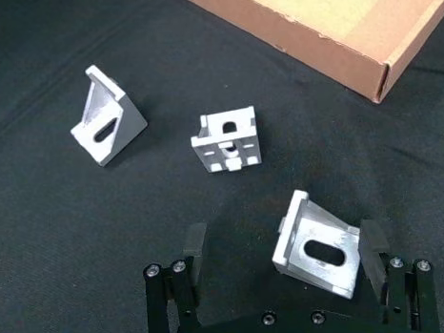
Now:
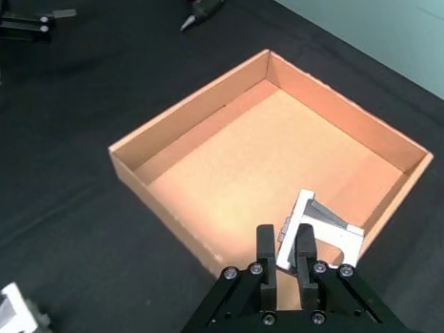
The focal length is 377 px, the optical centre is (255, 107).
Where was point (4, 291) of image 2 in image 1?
[88, 71]
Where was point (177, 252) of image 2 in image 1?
[247, 42]
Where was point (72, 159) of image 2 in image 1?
out of view
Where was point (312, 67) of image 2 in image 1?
out of view
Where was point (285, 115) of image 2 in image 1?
out of view
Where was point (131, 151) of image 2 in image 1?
out of view
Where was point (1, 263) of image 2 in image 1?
[80, 76]
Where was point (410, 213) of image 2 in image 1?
out of view
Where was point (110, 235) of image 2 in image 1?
[176, 39]
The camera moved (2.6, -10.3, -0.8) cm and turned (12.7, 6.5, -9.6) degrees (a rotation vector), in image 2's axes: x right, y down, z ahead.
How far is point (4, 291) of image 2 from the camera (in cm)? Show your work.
In image 1: (88, 71)
Lens distortion: small
Corrected for the turn = (88, 71) rotated by (-12.7, -6.5, 9.6) degrees = (37, 122)
Disparity in y = 122 - 291 = -169 px
Pixels from centre = 122 - 107 = 15 px
Depth = (focal length * move down - pixels from centre * move ahead) / disparity = (377 * (-10.3) - 15 * (-0.8)) / (-169) = (-3883.1 - (-12)) / (-169) = -3871.1 / (-169) = 22.9 cm
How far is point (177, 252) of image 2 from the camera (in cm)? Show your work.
In image 1: (247, 42)
Lens distortion: small
Corrected for the turn = (247, 42) rotated by (-12.7, -6.5, 9.6) degrees = (208, 122)
Disparity in y = 122 - 252 = -130 px
Pixels from centre = 122 - 107 = 15 px
Depth = (focal length * move down - pixels from centre * move ahead) / disparity = (377 * (-10.3) - 15 * (-0.8)) / (-130) = (-3883.1 - (-12)) / (-130) = -3871.1 / (-130) = 29.8 cm
